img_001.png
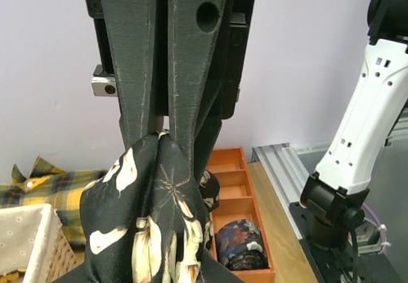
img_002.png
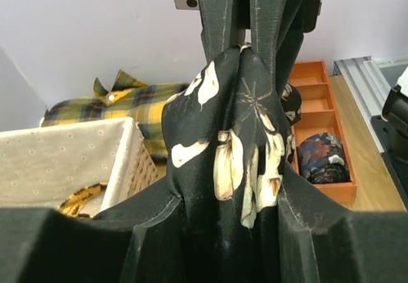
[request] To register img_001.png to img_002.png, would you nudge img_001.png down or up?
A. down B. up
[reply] B. up
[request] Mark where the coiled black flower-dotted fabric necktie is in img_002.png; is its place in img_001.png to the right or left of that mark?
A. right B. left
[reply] B. left
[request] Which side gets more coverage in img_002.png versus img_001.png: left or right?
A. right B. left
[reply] B. left
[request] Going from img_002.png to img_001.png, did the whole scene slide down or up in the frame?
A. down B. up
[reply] A. down
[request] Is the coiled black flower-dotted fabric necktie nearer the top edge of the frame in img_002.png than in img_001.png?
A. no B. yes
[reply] B. yes
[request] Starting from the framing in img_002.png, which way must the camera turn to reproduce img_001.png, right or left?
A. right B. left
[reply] A. right
